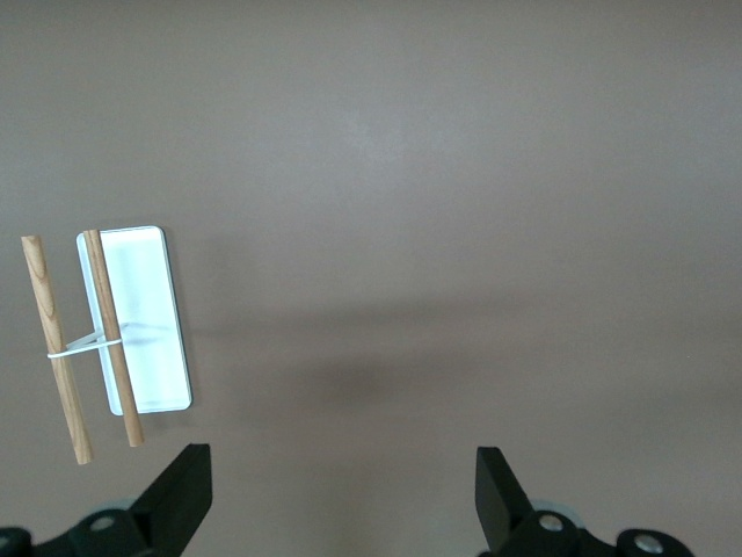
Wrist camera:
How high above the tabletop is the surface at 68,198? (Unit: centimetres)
0.0
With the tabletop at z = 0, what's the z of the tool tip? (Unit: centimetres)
40.7
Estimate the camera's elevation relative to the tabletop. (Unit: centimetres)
55.9
